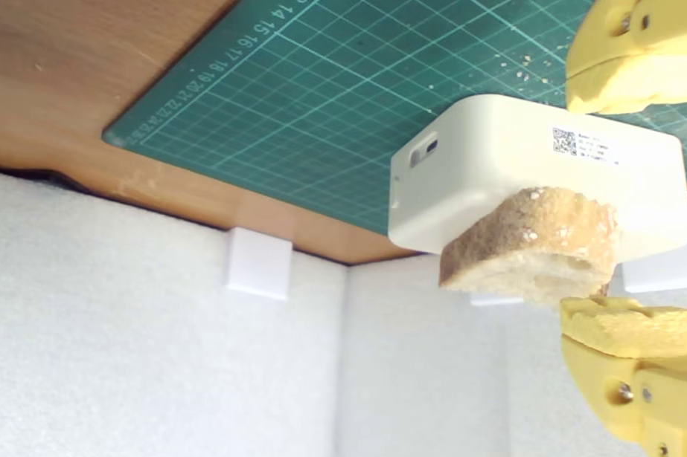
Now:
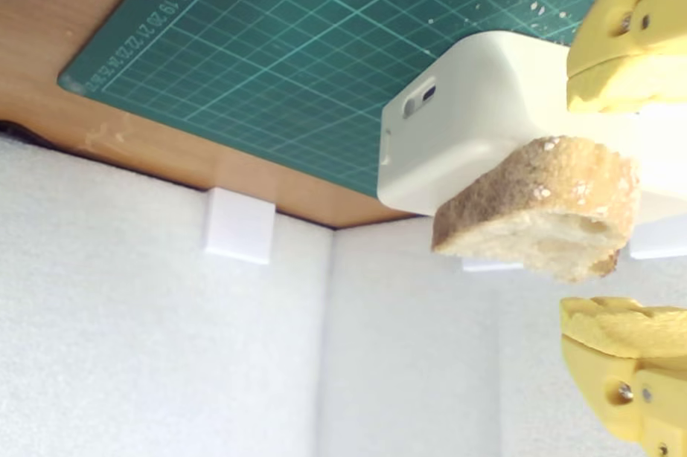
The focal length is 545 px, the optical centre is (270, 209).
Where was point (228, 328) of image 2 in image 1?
[249, 362]
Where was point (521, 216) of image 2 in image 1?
[514, 256]
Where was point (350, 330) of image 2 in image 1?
[365, 363]
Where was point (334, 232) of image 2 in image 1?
[348, 268]
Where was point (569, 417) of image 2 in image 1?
[575, 442]
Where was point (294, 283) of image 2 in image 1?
[311, 318]
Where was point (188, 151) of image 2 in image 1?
[213, 195]
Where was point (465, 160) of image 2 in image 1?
[465, 205]
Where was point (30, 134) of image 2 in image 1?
[70, 181]
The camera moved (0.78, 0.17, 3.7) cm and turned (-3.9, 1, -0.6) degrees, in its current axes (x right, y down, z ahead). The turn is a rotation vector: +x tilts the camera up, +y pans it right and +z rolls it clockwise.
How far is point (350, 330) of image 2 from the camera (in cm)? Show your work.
Match in image 1: (365, 363)
Lens distortion: small
Corrected for the turn = (365, 363) rotated by (3.9, -1, 0.6) degrees = (352, 324)
Parallax in y = 324 − 330 = -6 px, too small to triangulate
Depth ≈ 56.1 cm
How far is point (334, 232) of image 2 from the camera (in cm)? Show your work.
Match in image 1: (348, 268)
Lens distortion: small
Corrected for the turn = (348, 268) rotated by (3.9, -1, 0.6) degrees = (338, 231)
Parallax in x = 338 − 334 = 4 px, too small to triangulate
Depth ≈ 61.3 cm
